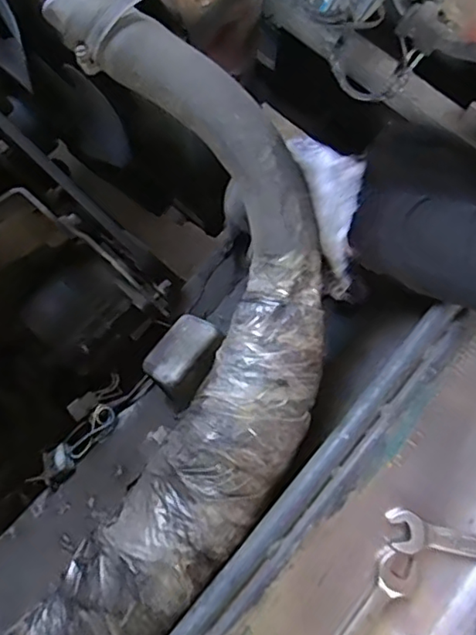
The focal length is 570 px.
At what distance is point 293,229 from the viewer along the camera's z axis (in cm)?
40.6

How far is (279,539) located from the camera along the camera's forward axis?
0.400 metres

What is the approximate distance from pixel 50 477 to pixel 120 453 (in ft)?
0.243

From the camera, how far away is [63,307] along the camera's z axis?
0.631 m

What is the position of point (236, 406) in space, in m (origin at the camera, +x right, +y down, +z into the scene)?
(-0.001, 0.056, 0.403)

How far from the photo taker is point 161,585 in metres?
0.392

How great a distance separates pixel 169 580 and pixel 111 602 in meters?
0.039

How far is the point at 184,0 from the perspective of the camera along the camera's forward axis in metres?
0.410

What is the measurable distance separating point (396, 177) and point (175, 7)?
0.313m

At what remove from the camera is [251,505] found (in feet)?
1.334

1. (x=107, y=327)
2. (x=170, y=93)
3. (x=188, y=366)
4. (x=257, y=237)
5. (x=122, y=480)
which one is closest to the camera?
(x=170, y=93)

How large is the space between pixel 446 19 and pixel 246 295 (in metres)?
0.251

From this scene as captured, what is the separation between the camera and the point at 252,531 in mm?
407

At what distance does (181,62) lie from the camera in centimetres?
37.5

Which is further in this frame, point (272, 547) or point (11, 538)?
point (11, 538)

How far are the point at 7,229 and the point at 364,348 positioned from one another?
0.402 m

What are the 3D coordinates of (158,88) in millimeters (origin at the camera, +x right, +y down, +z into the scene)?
(-56, -163, 381)

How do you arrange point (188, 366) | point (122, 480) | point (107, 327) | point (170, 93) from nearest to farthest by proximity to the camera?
point (170, 93), point (188, 366), point (122, 480), point (107, 327)

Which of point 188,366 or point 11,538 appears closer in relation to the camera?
point 188,366

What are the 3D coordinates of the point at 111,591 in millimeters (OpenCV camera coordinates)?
(-79, 167, 397)

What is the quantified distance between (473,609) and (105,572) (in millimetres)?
239

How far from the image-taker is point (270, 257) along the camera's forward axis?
41.5 cm

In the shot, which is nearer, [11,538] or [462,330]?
[462,330]
